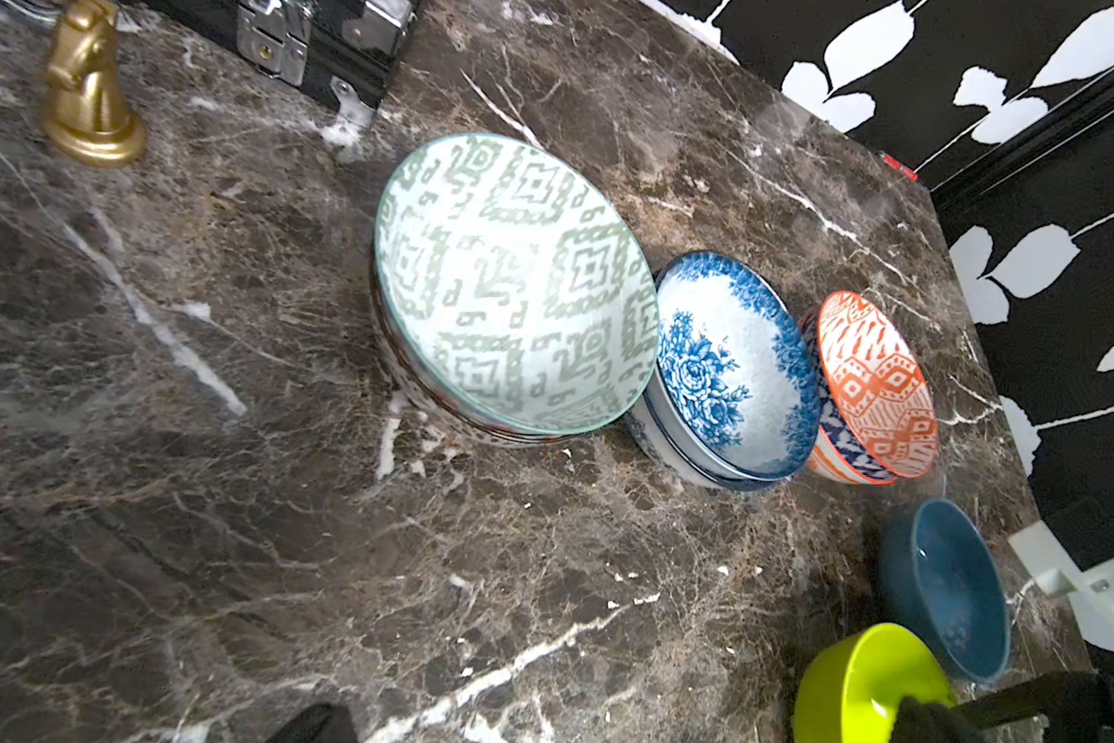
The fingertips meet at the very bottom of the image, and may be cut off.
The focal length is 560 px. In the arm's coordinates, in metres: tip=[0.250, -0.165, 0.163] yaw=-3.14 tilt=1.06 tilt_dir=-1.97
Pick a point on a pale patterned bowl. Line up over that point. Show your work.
Pale patterned bowl: pixel (514, 282)
Spot straight below the gripper: (387, 721)
Offset right in the picture: about 0.015 m
Offset up in the picture: about 0.170 m
Picture right, in the arm's axes = (cos(yaw), sin(yaw)) = (cos(-3.14), sin(-3.14)) = (-1.000, -0.002)
Picture up, in the arm's axes = (-sin(yaw), cos(yaw)) = (0.002, -1.000)
Move = offset right * picture right + offset up * picture up = 0.015 * (-1.000, -0.002) + 0.170 * (0.002, -1.000) = (-0.015, -0.170) m
New position = tip + move = (0.250, -0.165) + (-0.015, -0.170) = (0.235, -0.335) m
Distance to move = sqrt((-0.015)^2 + (-0.170)^2) = 0.171 m
Already lined up (within 0.02 m)? 0.171 >= 0.02, so no
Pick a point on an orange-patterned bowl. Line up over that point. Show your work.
Orange-patterned bowl: pixel (875, 386)
Spot straight below the gripper: (387, 721)
Offset right in the picture: about 0.261 m
Offset up in the picture: about 0.184 m
Picture right, in the arm's axes = (cos(yaw), sin(yaw)) = (cos(-3.14), sin(-3.14)) = (-1.000, -0.002)
Picture up, in the arm's axes = (-sin(yaw), cos(yaw)) = (0.002, -1.000)
Move = offset right * picture right + offset up * picture up = 0.261 * (-1.000, -0.002) + 0.184 * (0.002, -1.000) = (-0.261, -0.185) m
New position = tip + move = (0.250, -0.165) + (-0.261, -0.185) = (-0.011, -0.350) m
Distance to move = sqrt((-0.261)^2 + (-0.185)^2) = 0.320 m
Already lined up (within 0.02 m)? 0.320 >= 0.02, so no
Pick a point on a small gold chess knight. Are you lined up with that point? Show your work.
Small gold chess knight: pixel (90, 92)
Spot straight below the gripper: (387, 721)
Offset right in the picture: about -0.139 m
Offset up in the picture: about 0.177 m
Picture right, in the arm's axes = (cos(yaw), sin(yaw)) = (cos(-3.14), sin(-3.14)) = (-1.000, -0.002)
Picture up, in the arm's axes = (-sin(yaw), cos(yaw)) = (0.002, -1.000)
Move = offset right * picture right + offset up * picture up = -0.139 * (-1.000, -0.002) + 0.177 * (0.002, -1.000) = (0.139, -0.177) m
New position = tip + move = (0.250, -0.165) + (0.139, -0.177) = (0.389, -0.342) m
Distance to move = sqrt(0.139^2 + (-0.177)^2) = 0.225 m
Lined up (within 0.02 m)? 0.225 >= 0.02, so no
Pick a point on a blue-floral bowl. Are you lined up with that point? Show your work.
Blue-floral bowl: pixel (730, 369)
Spot straight below the gripper: (387, 721)
Offset right in the picture: about 0.154 m
Offset up in the picture: about 0.173 m
Picture right, in the arm's axes = (cos(yaw), sin(yaw)) = (cos(-3.14), sin(-3.14)) = (-1.000, -0.002)
Picture up, in the arm's axes = (-sin(yaw), cos(yaw)) = (0.002, -1.000)
Move = offset right * picture right + offset up * picture up = 0.154 * (-1.000, -0.002) + 0.173 * (0.002, -1.000) = (-0.154, -0.173) m
New position = tip + move = (0.250, -0.165) + (-0.154, -0.173) = (0.096, -0.338) m
Distance to move = sqrt((-0.154)^2 + (-0.173)^2) = 0.232 m
Lined up (within 0.02 m)? 0.232 >= 0.02, so no
